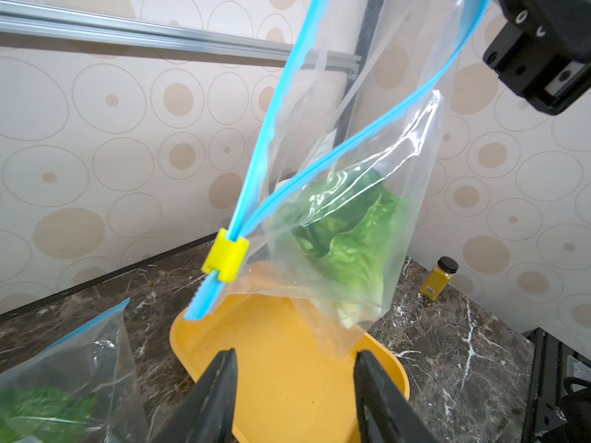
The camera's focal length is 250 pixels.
Does the blue strip at <110, 311> lie on the left-hand or right-hand side of the gripper?
Going by the photo, left.
What's the along-axis gap between the gripper tips and the yellow tray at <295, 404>? Give it in centimeters. A rough figure will do.
Estimated 17 centimeters.
how much sideways and how much vertical for the gripper to target the yellow tray
Give it in centimeters. A rough figure will do.
The move is 0 centimeters to the right and 34 centimeters down.
How far does the hand have to reach forward to get level with the blue strip at <110, 311>? Give it in centimeters. A rough figure will do.
Approx. 17 centimeters.
